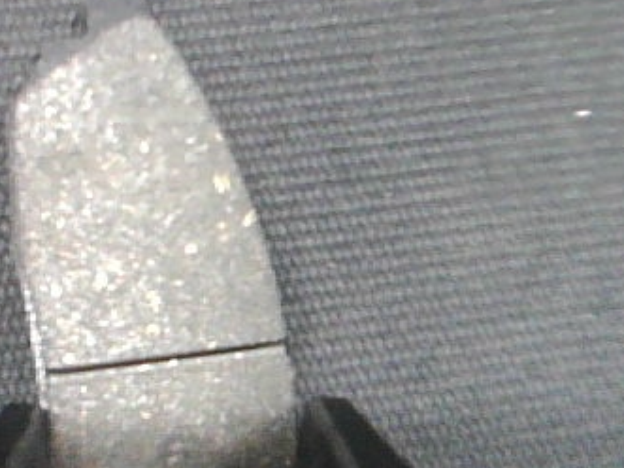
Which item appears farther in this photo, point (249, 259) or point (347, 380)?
point (347, 380)

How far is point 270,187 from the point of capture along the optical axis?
0.151m

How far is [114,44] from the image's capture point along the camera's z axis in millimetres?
111

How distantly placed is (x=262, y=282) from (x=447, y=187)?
0.161ft

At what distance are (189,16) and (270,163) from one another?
1.08 inches

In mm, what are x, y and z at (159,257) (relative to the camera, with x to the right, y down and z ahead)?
(-19, 3, 114)

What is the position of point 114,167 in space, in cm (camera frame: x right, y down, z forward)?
(-2.4, -0.8, 11.3)

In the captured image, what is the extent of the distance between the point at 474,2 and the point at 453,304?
0.049 meters

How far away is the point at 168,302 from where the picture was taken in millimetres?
115

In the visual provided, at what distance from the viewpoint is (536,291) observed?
0.515 ft

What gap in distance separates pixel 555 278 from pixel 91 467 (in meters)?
0.083

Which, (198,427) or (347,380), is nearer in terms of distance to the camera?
(198,427)

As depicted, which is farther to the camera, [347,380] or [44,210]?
[347,380]

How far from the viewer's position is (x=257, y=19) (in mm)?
152

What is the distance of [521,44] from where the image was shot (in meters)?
0.156

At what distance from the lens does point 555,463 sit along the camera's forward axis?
154 mm

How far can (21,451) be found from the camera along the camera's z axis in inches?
3.82

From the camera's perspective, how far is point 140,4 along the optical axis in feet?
0.385

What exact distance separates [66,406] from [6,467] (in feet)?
0.058

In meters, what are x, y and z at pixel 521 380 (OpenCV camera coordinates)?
(0.033, 0.023, 0.156)

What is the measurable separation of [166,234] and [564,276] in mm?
72
